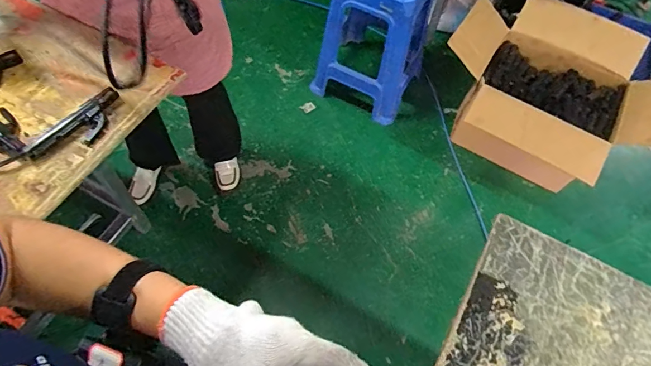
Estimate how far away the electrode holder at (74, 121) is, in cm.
78.7
